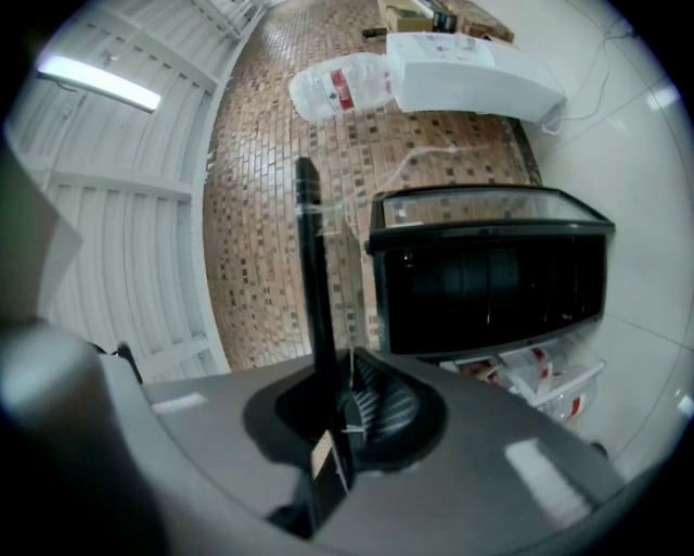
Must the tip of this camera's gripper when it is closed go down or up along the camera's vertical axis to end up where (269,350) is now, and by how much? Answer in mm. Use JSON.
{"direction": "down", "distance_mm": 495}

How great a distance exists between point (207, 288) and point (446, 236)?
1640 mm

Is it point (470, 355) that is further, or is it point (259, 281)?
point (259, 281)

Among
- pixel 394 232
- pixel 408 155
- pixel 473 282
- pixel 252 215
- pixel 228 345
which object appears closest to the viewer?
pixel 394 232

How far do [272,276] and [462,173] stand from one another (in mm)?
1210

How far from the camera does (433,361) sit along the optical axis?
41.2cm

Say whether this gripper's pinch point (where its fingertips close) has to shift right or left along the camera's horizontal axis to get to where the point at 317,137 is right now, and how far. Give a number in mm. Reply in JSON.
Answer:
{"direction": "left", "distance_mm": 183}

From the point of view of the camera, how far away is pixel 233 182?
97.1 centimetres

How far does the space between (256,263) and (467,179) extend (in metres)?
1.309

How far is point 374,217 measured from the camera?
45.8 cm

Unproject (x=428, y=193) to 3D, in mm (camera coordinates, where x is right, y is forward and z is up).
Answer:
(321, 581, 316)

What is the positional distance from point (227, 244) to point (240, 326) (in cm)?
61.4

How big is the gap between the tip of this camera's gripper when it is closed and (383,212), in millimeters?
488

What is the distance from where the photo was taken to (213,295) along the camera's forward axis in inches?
43.88

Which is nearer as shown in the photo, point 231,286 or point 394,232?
point 394,232

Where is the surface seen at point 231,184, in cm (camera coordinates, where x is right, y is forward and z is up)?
(-88.0, 97.8, 66.2)

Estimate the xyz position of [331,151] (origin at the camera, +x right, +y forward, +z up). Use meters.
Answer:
(-0.099, 0.792, 0.680)

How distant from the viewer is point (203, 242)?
1097 mm

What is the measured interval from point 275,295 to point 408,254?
0.827 meters

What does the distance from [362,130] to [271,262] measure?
3.064 ft

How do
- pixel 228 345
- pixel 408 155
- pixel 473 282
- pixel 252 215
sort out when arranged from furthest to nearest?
1. pixel 228 345
2. pixel 252 215
3. pixel 408 155
4. pixel 473 282

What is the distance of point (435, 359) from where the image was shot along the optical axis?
1.347ft

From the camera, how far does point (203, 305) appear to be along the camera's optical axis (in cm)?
116.5

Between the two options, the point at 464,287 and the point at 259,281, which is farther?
the point at 259,281

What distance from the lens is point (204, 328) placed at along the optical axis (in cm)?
121.8

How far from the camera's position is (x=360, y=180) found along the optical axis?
2.544ft

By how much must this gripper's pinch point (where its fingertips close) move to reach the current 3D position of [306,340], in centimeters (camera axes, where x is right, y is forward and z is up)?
(-25.4, 83.2, -36.4)
